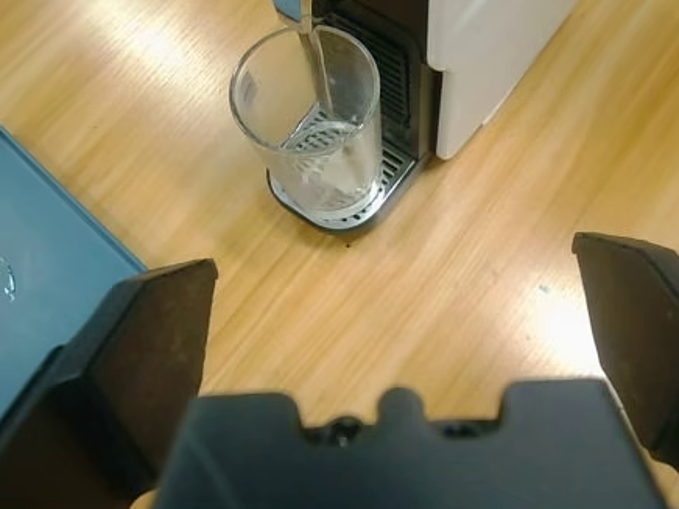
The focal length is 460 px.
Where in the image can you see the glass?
(310, 108)

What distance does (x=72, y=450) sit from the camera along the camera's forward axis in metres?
0.08

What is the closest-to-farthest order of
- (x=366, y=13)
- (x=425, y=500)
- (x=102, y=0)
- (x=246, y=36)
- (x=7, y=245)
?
(x=425, y=500) < (x=366, y=13) < (x=7, y=245) < (x=246, y=36) < (x=102, y=0)

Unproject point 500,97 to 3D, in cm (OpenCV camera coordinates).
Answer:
(11.5, -11.2, 32.9)

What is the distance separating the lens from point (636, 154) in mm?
310

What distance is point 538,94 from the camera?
0.34 meters

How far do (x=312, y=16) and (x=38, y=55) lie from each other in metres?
0.32

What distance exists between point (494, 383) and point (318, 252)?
145 mm

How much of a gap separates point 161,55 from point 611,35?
34.9 centimetres

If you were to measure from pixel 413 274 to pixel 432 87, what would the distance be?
0.12 metres

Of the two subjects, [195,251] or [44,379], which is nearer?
[44,379]

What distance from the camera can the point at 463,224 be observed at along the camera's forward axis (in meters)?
0.31

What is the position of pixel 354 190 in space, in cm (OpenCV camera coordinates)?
(0.9, -3.7, 27.3)

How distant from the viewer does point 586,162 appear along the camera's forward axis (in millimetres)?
314

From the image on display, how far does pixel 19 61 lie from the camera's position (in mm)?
413

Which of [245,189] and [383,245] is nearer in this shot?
[383,245]

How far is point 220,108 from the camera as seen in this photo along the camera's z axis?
0.37 m

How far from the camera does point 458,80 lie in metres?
0.25
